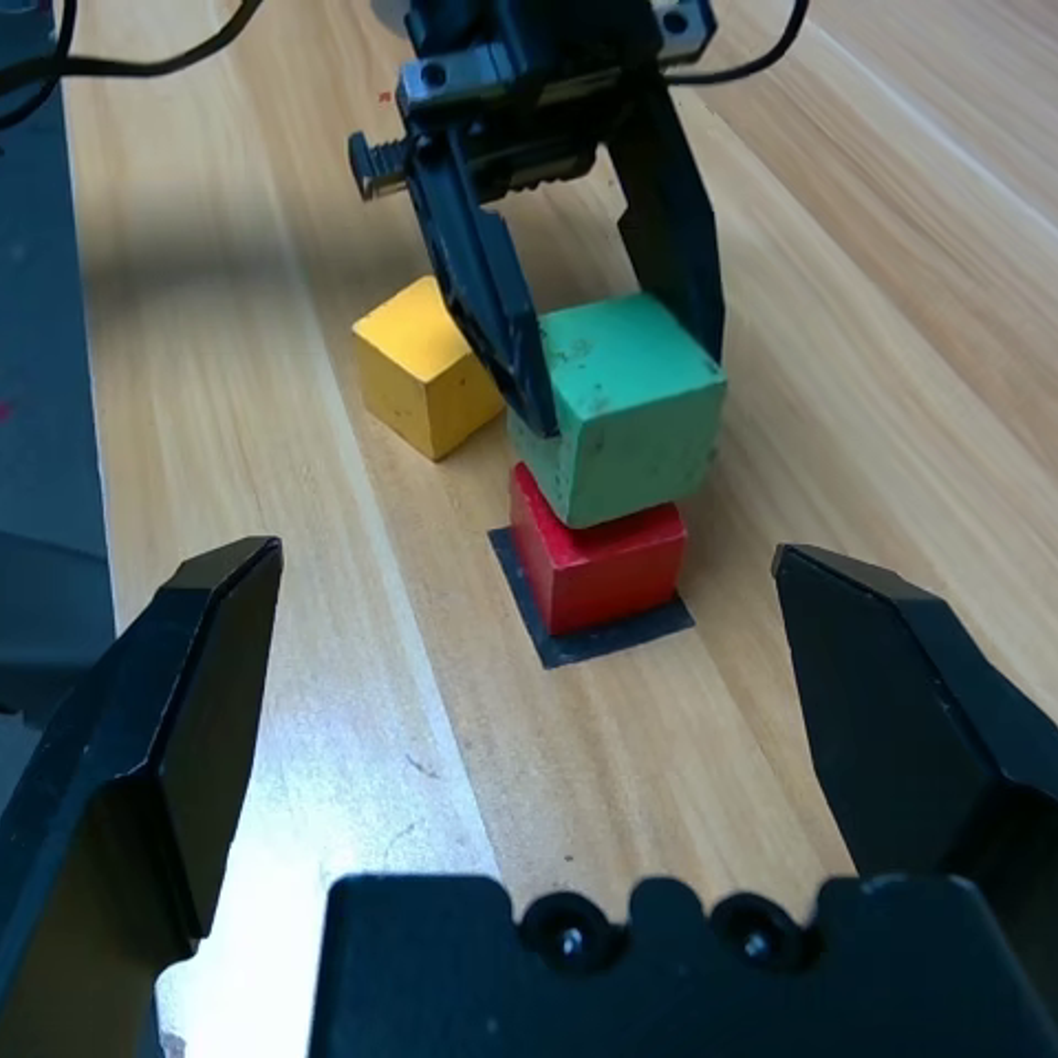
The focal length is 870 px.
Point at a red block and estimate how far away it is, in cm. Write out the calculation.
Location: (596, 563)
Edge pixels: (516, 548), (684, 548)
Apparent size = 684 - 516 = 168 px
Actual size ≈ 5.0 cm
Depth = focal length × actual size / apparent size = 870 × 5.0 / 168 = 25.9 cm
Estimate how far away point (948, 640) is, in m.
0.094
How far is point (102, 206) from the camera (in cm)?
40.4
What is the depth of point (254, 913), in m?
0.219
